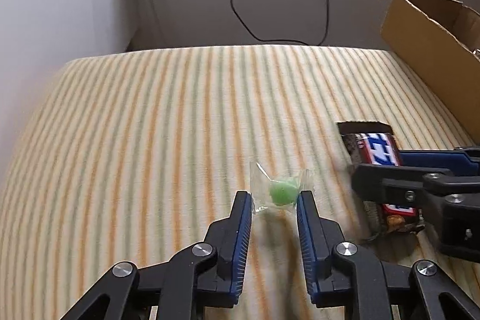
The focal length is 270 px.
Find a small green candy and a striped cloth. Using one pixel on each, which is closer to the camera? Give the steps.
Small green candy: at (282, 191), depth ≈ 12.2 cm
Striped cloth: at (136, 150), depth ≈ 14.4 cm
Depths: 12.2 < 14.4
Closer to the camera: small green candy
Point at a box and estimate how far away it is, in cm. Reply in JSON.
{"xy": [433, 32], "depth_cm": 19.1}
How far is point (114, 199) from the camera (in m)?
0.122
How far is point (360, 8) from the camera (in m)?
0.525
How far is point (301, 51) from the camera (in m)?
0.230
